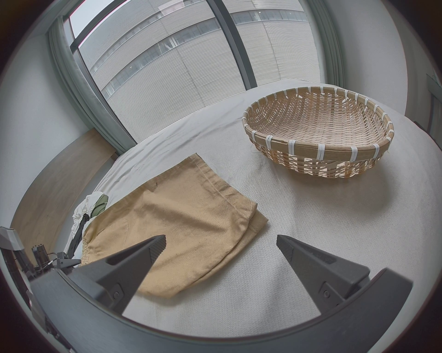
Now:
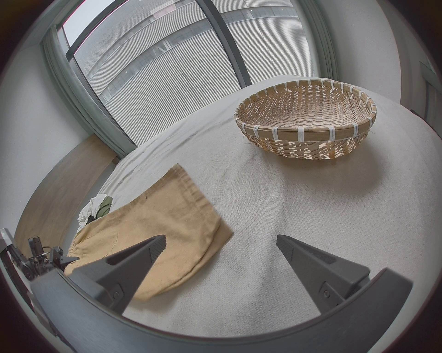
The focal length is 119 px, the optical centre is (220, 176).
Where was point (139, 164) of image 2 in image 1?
[138, 163]
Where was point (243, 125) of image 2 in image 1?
[253, 133]
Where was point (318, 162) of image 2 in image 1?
[330, 179]
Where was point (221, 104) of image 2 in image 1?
[225, 106]
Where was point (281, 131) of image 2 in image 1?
[298, 146]
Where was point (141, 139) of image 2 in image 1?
[141, 137]
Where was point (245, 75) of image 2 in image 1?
[251, 77]
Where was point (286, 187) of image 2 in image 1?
[296, 206]
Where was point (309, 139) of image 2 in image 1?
[329, 157]
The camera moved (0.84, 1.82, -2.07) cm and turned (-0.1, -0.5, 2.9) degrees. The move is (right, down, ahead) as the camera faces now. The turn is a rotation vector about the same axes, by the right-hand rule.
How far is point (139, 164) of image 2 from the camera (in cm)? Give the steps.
In image 1: (138, 163)
Lens distortion: too large to triangulate
Depth by eye ~ 59.0 cm
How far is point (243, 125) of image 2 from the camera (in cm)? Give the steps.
In image 1: (253, 133)
Lens distortion: small
With the camera's turn undone = (253, 133) rotated by (0.1, 0.5, -2.9) degrees = (252, 131)
Parallax in x = 252 - 243 = 9 px, too small to triangulate
Depth by eye ~ 18.2 cm
